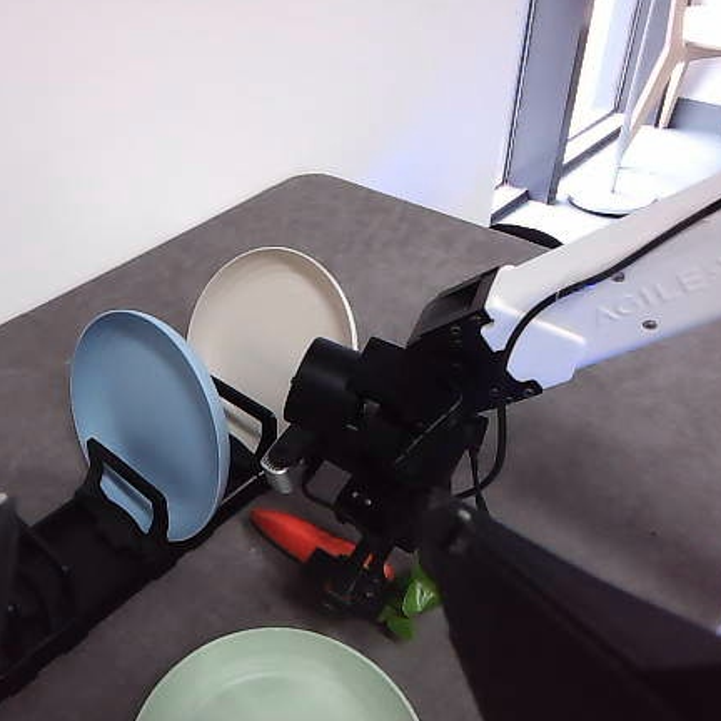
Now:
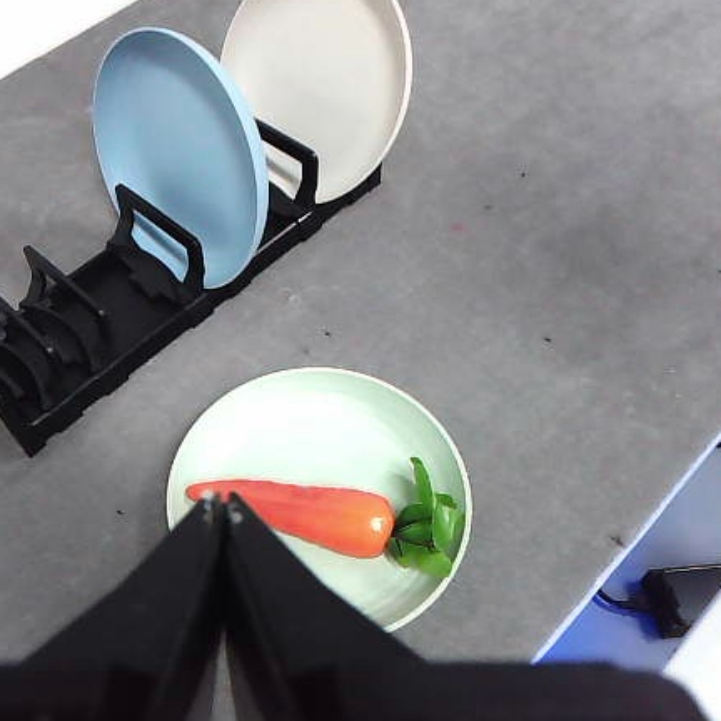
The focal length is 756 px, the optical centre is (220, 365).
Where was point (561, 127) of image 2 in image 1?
hidden
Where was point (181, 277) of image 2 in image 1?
[145, 530]
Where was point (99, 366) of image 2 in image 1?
[58, 623]
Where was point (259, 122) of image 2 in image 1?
[222, 386]
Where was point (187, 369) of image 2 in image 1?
[148, 625]
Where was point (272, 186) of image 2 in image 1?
[234, 440]
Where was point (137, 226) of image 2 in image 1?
[105, 477]
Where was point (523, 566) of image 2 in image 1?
out of view
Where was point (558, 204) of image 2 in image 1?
hidden
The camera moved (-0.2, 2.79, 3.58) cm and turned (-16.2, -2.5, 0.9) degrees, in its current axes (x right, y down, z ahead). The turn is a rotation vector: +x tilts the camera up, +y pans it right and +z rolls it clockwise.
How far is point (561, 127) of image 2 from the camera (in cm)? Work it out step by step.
Match in image 1: hidden, so can't triangulate
Depth ~ 71.7 cm
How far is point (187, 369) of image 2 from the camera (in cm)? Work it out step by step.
Match in image 1: (148, 625)
Lens distortion: small
Without the rotation = (148, 625) rotated by (16.2, 2.5, -0.9) degrees = (187, 402)
Parallax in y = 402 - 369 = 33 px
Pixels from centre = 402 - 365 = 37 px
Depth = (focal length * move down - pixels from centre * move ahead) / parallax = (756 * 2.79 - 37 * 3.58) / 33 = (2109.24 - 132.46) / 33 = 1976.78 / 33 = 59.9 cm
